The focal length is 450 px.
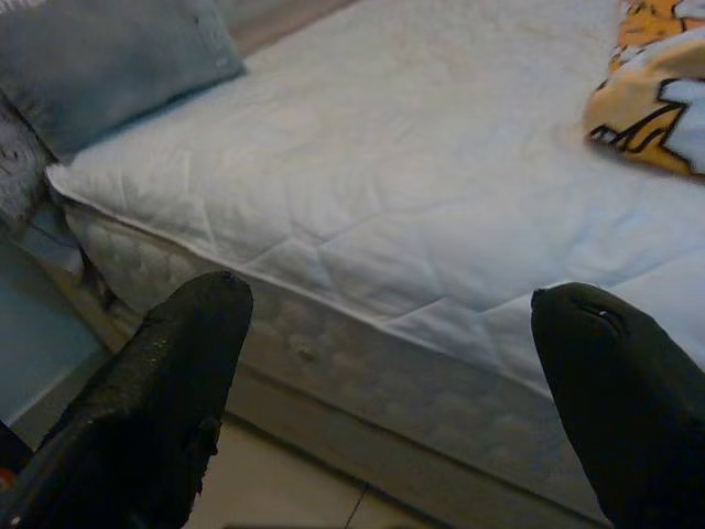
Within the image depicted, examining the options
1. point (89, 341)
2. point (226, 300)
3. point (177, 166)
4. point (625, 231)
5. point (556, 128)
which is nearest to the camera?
point (226, 300)

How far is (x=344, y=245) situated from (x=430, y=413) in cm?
21.9

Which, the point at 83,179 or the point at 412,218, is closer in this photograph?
the point at 412,218

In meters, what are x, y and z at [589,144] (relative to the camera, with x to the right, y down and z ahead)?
(0.246, -0.128, 0.467)

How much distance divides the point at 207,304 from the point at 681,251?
393 millimetres

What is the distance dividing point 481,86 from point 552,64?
127mm

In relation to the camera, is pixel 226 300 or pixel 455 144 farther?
pixel 455 144

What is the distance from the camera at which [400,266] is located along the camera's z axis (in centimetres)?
43.3

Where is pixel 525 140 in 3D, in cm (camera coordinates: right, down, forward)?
(19.3, -14.3, 50.7)

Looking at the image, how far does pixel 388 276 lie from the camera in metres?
0.437

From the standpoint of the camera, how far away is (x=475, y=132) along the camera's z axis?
21.47 inches

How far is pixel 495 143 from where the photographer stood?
514 mm

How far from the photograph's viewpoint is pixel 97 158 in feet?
2.362

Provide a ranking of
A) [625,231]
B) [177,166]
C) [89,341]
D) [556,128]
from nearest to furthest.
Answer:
[625,231] < [556,128] < [177,166] < [89,341]

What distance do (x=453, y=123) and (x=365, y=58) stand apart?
1.217 ft

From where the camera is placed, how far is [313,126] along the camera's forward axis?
0.644 metres

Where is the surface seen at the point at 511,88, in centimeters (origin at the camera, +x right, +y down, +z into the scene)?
(22.2, -25.3, 63.5)

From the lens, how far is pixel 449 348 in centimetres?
41.6

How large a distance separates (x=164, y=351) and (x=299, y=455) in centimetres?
88.8

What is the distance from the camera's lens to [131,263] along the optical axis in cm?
71.8

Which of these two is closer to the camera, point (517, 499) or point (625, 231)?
point (625, 231)

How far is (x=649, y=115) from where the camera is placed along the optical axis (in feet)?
1.310

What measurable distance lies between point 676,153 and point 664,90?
5.7 centimetres
